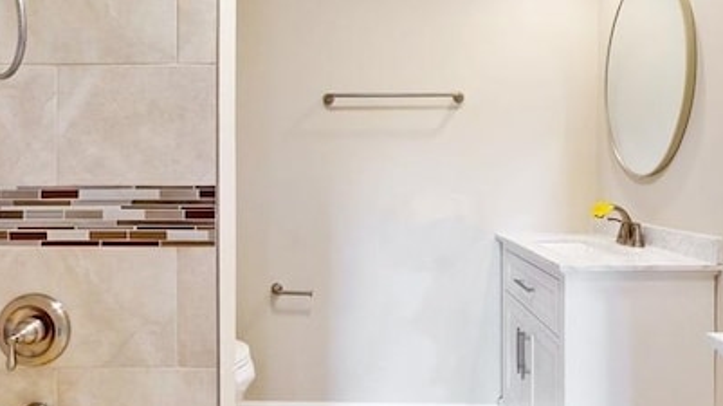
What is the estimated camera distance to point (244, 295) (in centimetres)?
260

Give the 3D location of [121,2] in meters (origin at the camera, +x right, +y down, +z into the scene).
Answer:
(-0.48, -0.41, 1.11)

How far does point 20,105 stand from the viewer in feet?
3.77

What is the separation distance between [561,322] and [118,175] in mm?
1278

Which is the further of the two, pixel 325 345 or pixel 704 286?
pixel 325 345

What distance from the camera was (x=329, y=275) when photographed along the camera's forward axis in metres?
2.57

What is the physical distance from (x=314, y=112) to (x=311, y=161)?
235mm

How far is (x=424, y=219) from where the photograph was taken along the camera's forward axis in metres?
2.51

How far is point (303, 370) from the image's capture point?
8.50 ft

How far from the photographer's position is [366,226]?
254 cm

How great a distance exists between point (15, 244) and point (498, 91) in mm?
1983

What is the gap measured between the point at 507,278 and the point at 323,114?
1160 mm

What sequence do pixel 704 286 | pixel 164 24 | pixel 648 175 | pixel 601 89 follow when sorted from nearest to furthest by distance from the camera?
1. pixel 164 24
2. pixel 704 286
3. pixel 648 175
4. pixel 601 89

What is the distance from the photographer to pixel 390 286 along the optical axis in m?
2.54

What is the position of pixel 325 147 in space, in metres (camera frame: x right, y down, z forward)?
(-0.16, -0.27, 2.54)

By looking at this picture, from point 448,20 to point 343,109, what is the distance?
2.17ft

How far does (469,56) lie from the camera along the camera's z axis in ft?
8.06

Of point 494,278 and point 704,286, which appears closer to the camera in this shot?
point 704,286

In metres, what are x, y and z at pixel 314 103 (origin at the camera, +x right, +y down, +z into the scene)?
(-0.22, -0.48, 2.53)

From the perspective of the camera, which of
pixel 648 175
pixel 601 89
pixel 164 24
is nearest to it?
pixel 164 24

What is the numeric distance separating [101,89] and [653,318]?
5.26ft

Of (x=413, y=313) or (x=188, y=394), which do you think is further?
(x=413, y=313)

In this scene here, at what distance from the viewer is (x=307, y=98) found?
2.53 meters
